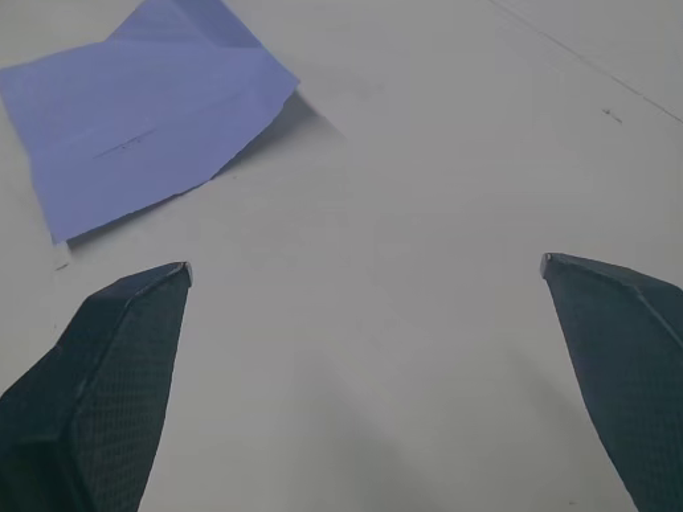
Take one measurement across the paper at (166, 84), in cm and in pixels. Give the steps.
True span: about 12.4 cm
Edges: (32, 170), (249, 32)
Span in the image = sqrt((249 - 32)^2 + (170 - 32)^2) = 257 px
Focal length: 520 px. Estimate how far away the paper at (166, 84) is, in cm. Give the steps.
Depth = focal length * true span / span in the image = 520 * 12.4 / 257 = 25.1 cm
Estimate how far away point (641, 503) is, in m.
0.073
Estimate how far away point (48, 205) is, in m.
0.215
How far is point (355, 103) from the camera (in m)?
0.266
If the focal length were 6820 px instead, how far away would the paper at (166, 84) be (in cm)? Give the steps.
Depth = focal length * true span / span in the image = 6820 * 12.4 / 257 = 329.1 cm
